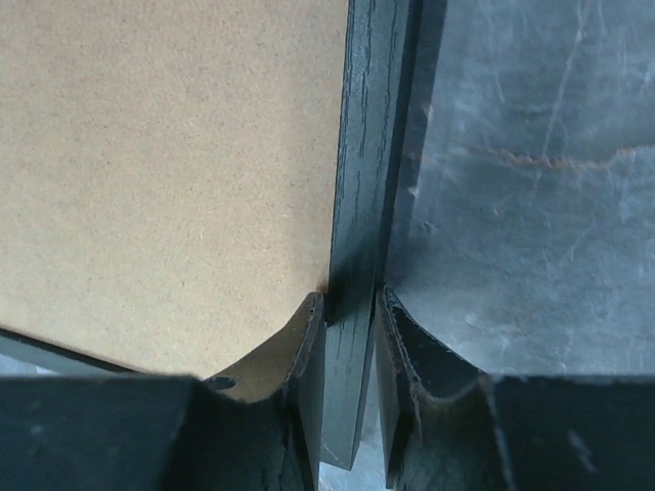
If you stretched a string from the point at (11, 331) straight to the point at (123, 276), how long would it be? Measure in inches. 3.6 in.
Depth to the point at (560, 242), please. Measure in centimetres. 12.4 cm.
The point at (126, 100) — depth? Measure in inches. 5.6 in.
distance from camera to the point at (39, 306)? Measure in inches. 8.0 in.
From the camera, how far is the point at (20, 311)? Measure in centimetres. 21.0 cm.
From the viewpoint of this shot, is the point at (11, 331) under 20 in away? Yes.
